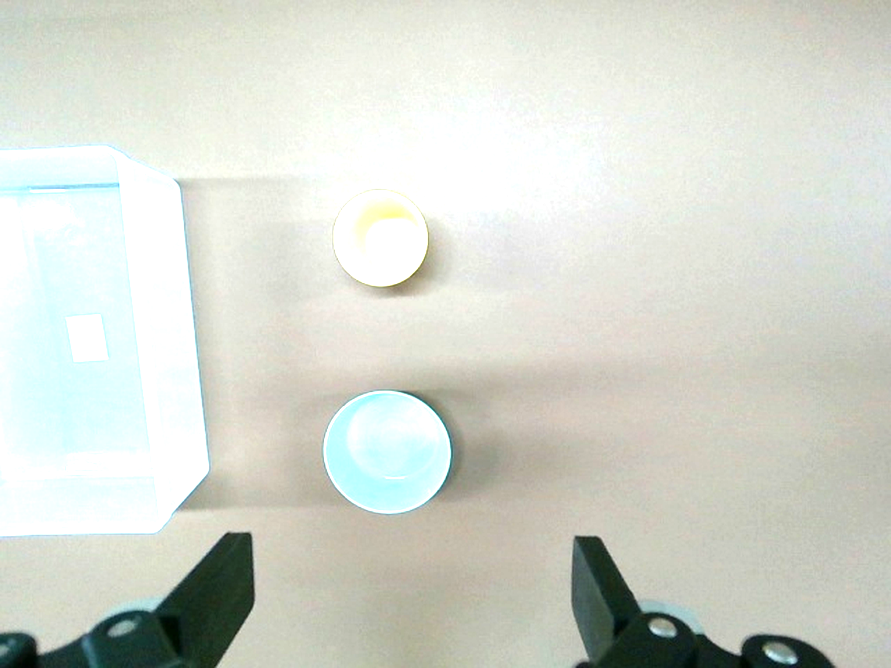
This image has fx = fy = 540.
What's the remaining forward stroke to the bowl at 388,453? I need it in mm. 393 millimeters
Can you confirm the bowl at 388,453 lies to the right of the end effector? no
